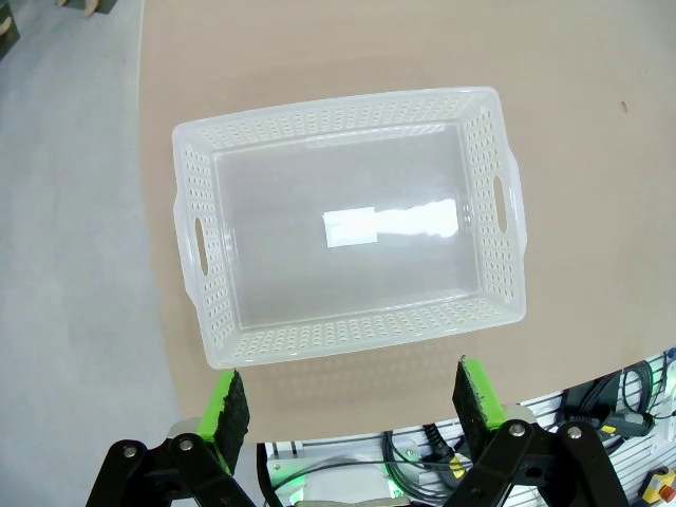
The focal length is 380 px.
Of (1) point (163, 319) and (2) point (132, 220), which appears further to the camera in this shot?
(2) point (132, 220)

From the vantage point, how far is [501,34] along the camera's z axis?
371 mm

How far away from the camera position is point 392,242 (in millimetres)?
386

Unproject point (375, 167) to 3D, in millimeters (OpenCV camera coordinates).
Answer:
(38, -92, 379)

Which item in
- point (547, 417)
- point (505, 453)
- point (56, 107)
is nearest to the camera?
point (505, 453)

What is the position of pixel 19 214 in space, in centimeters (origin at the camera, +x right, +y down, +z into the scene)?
(-125.2, -16.9, 112.0)

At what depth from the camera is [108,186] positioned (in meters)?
1.132

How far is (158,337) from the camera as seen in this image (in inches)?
46.22

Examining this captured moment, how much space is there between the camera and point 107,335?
116.6cm

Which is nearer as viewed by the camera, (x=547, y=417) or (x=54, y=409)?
(x=547, y=417)

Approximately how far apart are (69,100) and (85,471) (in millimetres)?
1526

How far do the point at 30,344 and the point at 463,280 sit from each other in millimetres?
1612

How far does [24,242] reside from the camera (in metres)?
1.129

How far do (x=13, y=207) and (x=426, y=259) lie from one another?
5.185 feet

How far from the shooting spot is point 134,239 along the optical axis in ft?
3.770

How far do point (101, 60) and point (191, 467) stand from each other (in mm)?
1535

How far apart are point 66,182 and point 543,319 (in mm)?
1468

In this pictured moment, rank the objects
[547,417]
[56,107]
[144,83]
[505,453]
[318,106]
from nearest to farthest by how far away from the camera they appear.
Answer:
1. [505,453]
2. [318,106]
3. [144,83]
4. [547,417]
5. [56,107]

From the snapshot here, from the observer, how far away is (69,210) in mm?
1130

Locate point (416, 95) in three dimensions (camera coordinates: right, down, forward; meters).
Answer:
(0.068, -0.140, 0.306)

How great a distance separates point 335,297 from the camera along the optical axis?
0.388 m

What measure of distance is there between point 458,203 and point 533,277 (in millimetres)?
124
